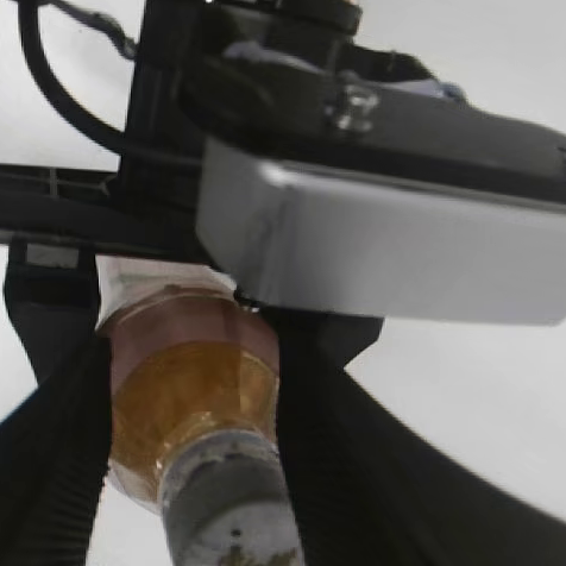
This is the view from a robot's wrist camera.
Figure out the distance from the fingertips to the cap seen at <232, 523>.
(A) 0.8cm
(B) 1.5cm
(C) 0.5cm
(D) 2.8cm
(D)

